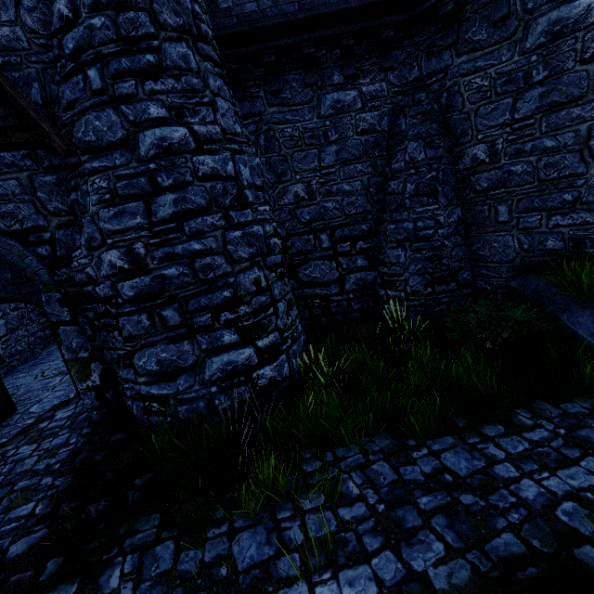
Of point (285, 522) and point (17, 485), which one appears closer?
point (285, 522)

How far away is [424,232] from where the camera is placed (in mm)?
7703

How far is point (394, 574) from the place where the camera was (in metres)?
2.82

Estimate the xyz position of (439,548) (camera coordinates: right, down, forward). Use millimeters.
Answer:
(1420, 2503, 2961)

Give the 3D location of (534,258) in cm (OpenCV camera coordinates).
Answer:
(587, -95, 736)

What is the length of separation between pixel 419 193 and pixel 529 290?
11.6 ft

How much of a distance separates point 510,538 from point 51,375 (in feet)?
38.6

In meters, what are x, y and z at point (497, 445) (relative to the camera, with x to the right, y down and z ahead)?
(2.71, 2.01, 4.01)

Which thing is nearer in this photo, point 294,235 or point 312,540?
point 312,540

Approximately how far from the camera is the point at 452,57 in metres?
7.27

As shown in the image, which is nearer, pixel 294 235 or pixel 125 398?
pixel 125 398

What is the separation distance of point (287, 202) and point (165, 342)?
5.25 meters

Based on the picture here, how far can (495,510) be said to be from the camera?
321cm

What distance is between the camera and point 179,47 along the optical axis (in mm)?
5215

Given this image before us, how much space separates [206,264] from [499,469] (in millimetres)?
5299

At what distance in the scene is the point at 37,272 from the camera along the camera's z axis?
568 cm

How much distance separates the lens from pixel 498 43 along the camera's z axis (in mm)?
6625

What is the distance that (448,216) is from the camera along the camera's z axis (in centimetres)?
768

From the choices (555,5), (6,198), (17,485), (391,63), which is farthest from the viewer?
(391,63)

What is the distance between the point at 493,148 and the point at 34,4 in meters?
9.54

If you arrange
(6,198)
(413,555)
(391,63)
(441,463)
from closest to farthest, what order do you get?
1. (413,555)
2. (441,463)
3. (6,198)
4. (391,63)

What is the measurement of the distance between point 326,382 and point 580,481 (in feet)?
12.6

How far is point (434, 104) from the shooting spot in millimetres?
7688
